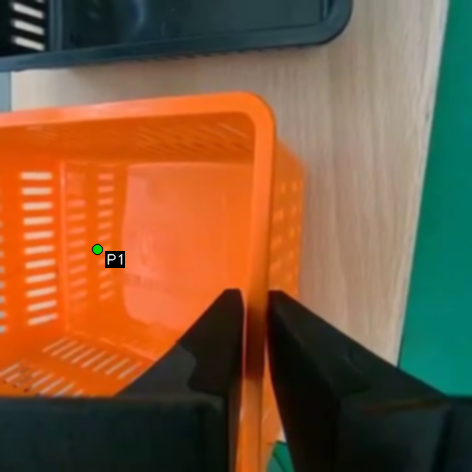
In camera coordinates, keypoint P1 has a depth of 0.203 m.
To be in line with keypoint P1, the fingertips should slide 0.068 m to the left.
